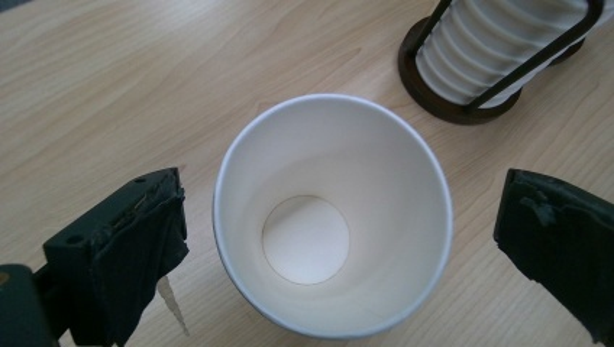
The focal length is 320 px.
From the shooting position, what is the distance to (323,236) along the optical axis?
214mm

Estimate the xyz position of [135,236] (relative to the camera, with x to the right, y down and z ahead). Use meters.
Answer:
(-0.037, 0.014, 0.067)

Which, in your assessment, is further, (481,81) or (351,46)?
(351,46)

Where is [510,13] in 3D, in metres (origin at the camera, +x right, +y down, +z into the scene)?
(0.112, -0.088, 0.172)

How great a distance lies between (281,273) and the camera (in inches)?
8.03

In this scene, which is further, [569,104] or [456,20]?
[569,104]

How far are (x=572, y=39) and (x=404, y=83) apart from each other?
11.5 centimetres

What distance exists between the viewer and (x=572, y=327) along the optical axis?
0.704 feet

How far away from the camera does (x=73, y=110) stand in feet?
0.74

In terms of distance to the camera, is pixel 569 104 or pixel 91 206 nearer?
pixel 91 206

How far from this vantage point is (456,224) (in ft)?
0.75

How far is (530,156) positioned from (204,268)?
0.26 m

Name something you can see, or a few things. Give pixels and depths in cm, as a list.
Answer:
- cup (329,217): 21.9 cm

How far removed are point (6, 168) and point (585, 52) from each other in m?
0.49

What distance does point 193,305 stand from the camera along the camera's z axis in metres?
0.19

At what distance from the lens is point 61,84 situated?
230 mm

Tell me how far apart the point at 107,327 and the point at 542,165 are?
0.30 metres

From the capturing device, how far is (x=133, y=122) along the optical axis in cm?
22.7
